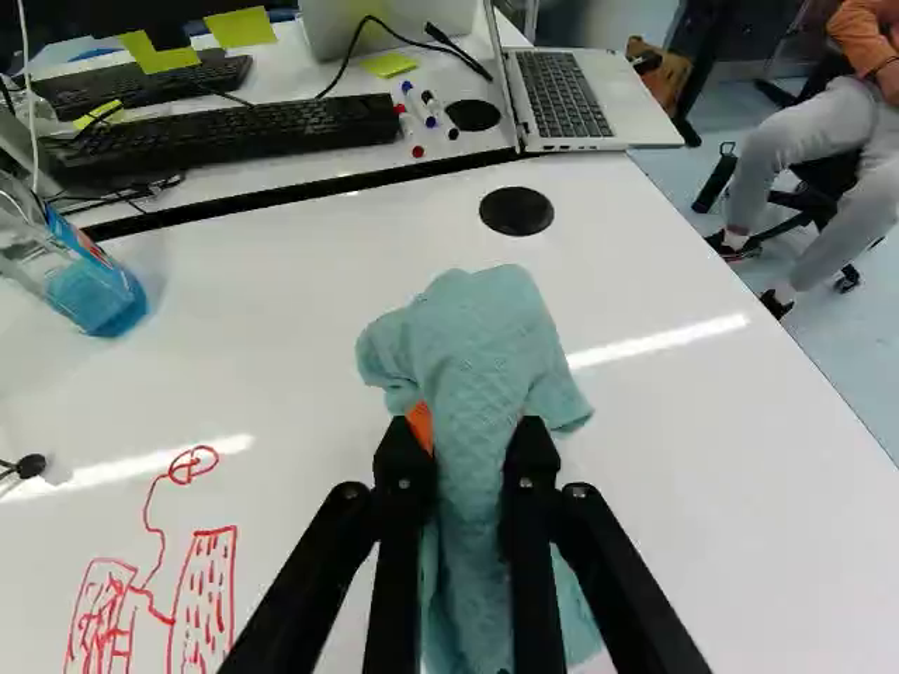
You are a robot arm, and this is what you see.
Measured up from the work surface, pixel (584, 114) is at 1.7 cm.
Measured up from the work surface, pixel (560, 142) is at 1.8 cm.
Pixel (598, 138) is 1.7 cm above the work surface.
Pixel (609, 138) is 1.7 cm above the work surface.
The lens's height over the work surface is 27.3 cm.
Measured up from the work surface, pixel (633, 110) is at 1.7 cm.
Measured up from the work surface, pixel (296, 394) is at 0.0 cm.
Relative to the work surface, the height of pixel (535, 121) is 1.9 cm.
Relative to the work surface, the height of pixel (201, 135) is 3.6 cm.
